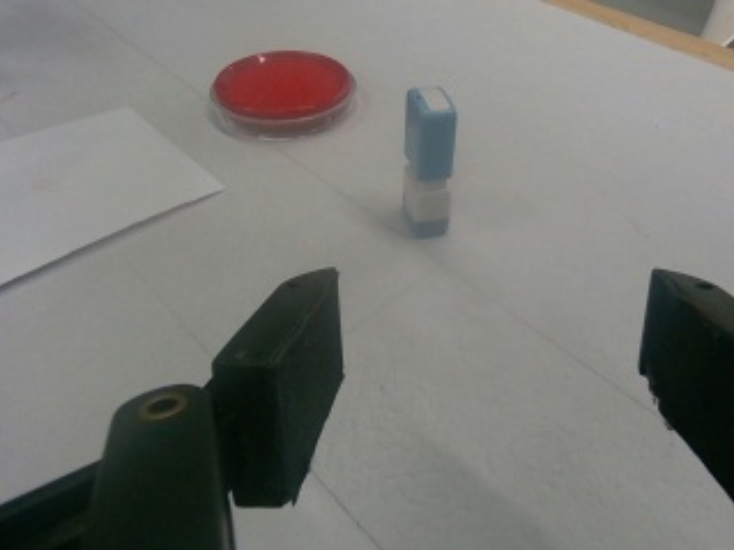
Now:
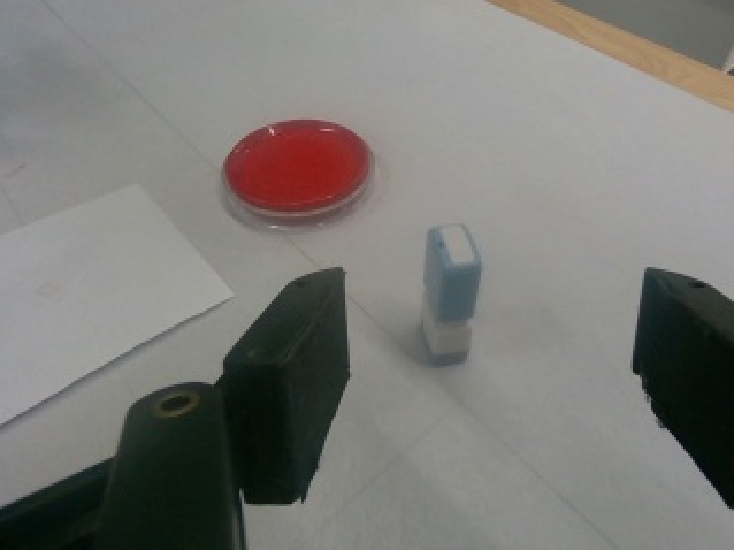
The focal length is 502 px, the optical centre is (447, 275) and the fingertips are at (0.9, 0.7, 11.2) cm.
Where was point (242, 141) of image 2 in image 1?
[232, 65]
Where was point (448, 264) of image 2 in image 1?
[425, 111]
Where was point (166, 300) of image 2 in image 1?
[159, 192]
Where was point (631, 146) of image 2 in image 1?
[599, 78]
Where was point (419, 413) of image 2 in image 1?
[405, 271]
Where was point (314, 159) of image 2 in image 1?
[299, 80]
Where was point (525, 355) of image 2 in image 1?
[502, 230]
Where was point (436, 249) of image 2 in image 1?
[413, 102]
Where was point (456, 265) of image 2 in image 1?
[433, 113]
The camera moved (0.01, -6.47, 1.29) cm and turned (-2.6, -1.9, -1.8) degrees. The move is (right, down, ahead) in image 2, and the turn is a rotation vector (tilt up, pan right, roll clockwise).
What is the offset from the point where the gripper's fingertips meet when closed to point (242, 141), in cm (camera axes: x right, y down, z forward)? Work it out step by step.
Match in image 1: (232, 65)
Lens distortion: small
With the camera's turn undone = (232, 65) rotated by (2.6, 1.9, 1.8) degrees = (254, 34)
Parallax in y = 34 - 141 = -107 px
Pixels from centre = 34 - 275 = -241 px
Depth = (focal length * move down - pixels from centre * move ahead) / parallax = (502 * (-6.47) - (-241) * 1.29) / (-107) = (-3247.94 - (-310.89)) / (-107) = -2937.05 / (-107) = 27.4 cm
Right of the camera = (x - centre x) * depth / focal length = (242 - 447) * 27.4 / 502 = -11.2 cm
Down from the camera = (y - centre y) * depth / focal length = (141 - 275) * 27.4 / 502 = -7.3 cm
Offset = (right, down, depth) - fingertips = (-11.2, -7.3, 27.4) - (0.9, 0.7, 11.2) = (-12.1, -8.0, 16.2) cm
Would closing now pinch that exact spot? no
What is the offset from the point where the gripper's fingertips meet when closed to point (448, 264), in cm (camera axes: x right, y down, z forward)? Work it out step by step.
Match in image 1: (425, 111)
Lens distortion: small
With the camera's turn undone = (425, 111) rotated by (2.6, 1.9, 1.8) degrees = (447, 85)
Parallax in y = 85 - 264 = -179 px
Pixels from centre = 85 - 275 = -190 px
Depth = (focal length * move down - pixels from centre * move ahead) / parallax = (502 * (-6.47) - (-190) * 1.29) / (-179) = (-3247.94 - (-245.1)) / (-179) = -3002.84 / (-179) = 16.8 cm
Right of the camera = (x - centre x) * depth / focal length = (448 - 447) * 16.8 / 502 = 0.0 cm
Down from the camera = (y - centre y) * depth / focal length = (264 - 275) * 16.8 / 502 = -0.4 cm
Offset = (right, down, depth) - fingertips = (0.0, -0.4, 16.8) - (0.9, 0.7, 11.2) = (-0.9, -1.1, 5.6) cm
Would closing now pinch that exact spot? no
